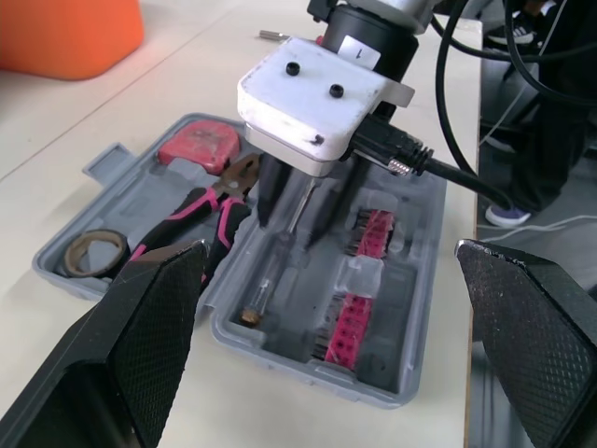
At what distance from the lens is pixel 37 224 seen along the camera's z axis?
0.879 ft

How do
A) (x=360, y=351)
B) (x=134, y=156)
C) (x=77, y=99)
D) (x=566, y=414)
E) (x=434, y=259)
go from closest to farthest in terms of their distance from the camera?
(x=566, y=414)
(x=360, y=351)
(x=434, y=259)
(x=134, y=156)
(x=77, y=99)

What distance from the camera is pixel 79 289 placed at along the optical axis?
219 millimetres

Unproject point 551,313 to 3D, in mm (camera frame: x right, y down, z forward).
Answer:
(45, 16, 65)

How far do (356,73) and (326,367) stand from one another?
0.144 metres

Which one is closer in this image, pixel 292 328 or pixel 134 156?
pixel 292 328

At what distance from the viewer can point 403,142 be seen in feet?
0.466

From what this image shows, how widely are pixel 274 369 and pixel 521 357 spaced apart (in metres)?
0.157

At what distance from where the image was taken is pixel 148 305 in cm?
6.6

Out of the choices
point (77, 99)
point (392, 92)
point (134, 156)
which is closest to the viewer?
point (392, 92)

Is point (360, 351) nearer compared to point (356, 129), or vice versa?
point (356, 129)

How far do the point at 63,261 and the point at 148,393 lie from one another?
21.2cm

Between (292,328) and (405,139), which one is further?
(292,328)

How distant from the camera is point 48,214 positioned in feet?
0.905

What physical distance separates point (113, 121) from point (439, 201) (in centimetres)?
31.5

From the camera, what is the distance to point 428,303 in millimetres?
225

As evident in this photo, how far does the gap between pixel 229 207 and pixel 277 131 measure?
0.456 ft

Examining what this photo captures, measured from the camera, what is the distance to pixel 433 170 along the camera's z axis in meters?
0.144

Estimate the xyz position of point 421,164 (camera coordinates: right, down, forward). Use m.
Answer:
(0.047, -0.023, 0.143)

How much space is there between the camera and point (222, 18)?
552 mm

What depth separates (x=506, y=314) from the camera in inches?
3.10

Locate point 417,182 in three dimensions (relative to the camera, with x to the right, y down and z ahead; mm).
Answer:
(98, -34, 307)

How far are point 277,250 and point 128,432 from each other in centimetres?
19.0
